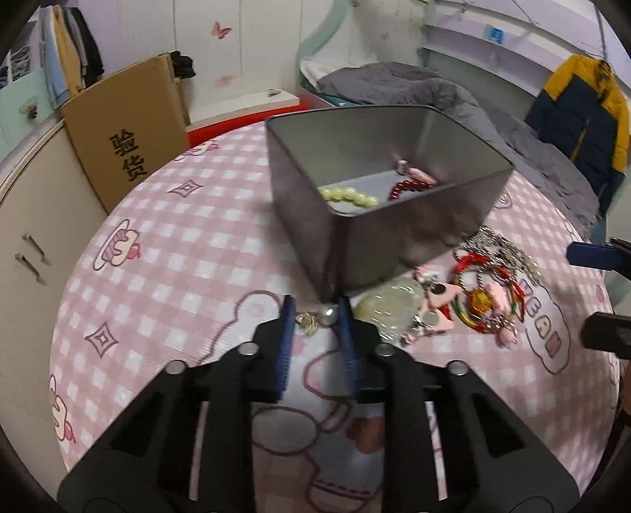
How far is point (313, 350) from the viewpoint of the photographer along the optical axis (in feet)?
0.371

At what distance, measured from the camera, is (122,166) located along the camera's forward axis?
681 millimetres

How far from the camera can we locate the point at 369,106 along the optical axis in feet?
0.490

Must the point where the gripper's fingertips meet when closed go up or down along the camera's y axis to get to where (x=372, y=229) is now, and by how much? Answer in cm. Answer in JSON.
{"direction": "up", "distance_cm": 4.0}

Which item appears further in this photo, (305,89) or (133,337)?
(305,89)

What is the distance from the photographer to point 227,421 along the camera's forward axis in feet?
0.153

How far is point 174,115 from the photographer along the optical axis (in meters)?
0.689

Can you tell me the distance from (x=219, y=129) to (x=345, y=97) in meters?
0.687

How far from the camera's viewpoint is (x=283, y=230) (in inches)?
6.41

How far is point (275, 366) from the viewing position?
0.235 feet

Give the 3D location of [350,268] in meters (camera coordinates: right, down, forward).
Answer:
(0.015, 0.011, 0.106)

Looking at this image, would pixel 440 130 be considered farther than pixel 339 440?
Yes

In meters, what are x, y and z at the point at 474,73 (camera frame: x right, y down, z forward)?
(1.187, -1.287, 1.207)

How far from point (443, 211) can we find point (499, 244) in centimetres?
10.6

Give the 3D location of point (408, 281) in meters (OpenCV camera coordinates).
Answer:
(0.053, 0.022, 0.133)

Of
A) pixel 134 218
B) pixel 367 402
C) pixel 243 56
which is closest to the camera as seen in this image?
pixel 367 402

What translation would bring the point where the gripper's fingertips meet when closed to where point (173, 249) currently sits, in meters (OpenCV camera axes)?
(-0.100, -0.030, 0.018)

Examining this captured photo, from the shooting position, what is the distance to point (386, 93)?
3.394 feet

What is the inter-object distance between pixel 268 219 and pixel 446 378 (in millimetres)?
145

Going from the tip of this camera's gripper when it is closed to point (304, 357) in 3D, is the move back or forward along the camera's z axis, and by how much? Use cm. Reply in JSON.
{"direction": "back", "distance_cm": 2.0}

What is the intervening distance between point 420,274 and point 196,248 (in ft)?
0.474

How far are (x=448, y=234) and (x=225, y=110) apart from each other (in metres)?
1.403

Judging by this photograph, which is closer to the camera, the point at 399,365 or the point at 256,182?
the point at 399,365

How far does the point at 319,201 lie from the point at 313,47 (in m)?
1.732

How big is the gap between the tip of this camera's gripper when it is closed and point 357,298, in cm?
2.3

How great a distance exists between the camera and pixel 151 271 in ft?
0.447

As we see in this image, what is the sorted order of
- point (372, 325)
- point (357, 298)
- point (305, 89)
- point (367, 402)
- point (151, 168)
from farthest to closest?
point (305, 89) → point (151, 168) → point (357, 298) → point (372, 325) → point (367, 402)
